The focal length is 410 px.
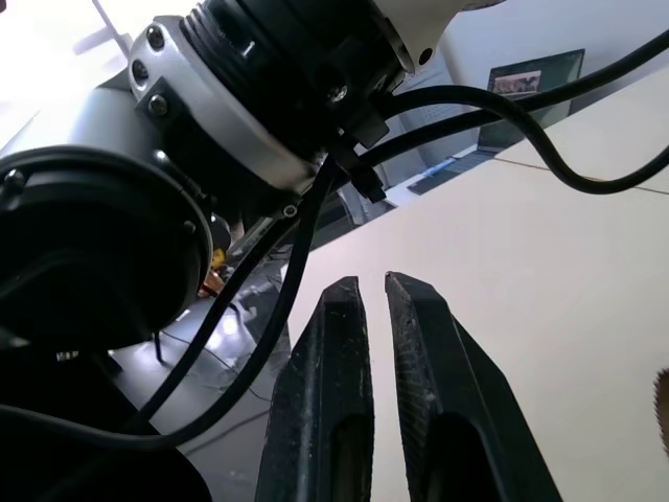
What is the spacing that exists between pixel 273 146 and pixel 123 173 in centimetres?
4.2

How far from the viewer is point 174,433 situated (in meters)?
0.14

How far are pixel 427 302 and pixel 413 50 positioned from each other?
0.257ft

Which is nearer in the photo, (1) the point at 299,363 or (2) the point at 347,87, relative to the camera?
(1) the point at 299,363

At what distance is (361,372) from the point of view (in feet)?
0.21

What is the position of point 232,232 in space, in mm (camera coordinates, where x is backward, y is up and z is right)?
(-142, 7, -34)

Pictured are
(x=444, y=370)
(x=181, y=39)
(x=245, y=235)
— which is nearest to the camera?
(x=444, y=370)

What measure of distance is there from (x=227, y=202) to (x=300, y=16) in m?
0.06

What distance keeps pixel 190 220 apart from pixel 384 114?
6.8 centimetres

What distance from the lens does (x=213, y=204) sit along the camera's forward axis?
0.433ft

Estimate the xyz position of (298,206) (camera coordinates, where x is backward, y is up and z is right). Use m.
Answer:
(-0.137, 0.015, -0.011)

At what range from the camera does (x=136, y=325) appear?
131 mm

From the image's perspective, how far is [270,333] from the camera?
0.13 meters

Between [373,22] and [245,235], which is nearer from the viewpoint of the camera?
[373,22]

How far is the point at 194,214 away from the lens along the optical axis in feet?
0.42

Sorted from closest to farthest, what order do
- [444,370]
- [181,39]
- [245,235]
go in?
1. [444,370]
2. [181,39]
3. [245,235]

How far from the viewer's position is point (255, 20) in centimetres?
10.4

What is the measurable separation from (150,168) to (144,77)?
0.03 meters

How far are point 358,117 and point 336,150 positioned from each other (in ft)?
0.04

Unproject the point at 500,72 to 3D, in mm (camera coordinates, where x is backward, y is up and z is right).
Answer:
(-945, 415, 391)

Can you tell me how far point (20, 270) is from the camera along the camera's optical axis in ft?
0.36

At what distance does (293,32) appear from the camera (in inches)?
4.07

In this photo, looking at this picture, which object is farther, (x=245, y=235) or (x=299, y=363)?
(x=245, y=235)
